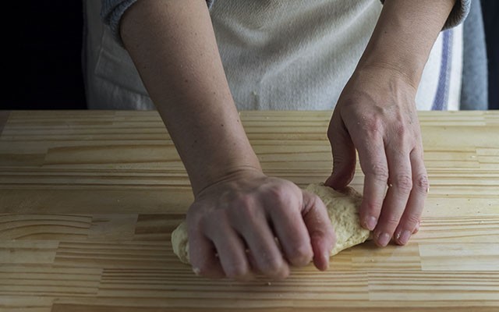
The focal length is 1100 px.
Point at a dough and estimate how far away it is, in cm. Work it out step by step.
Pixel: (335, 211)
Edges: (171, 242), (357, 213)
Size in the image = sqrt((357 - 171)^2 + (242 - 213)^2) = 188 px
True size ≈ 15.5 cm
Depth = focal length * true size / size in the image = 1100 * 15.5 / 188 = 90.7 cm
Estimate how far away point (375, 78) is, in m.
0.948
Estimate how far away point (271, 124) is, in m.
1.035
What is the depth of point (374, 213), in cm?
89.6
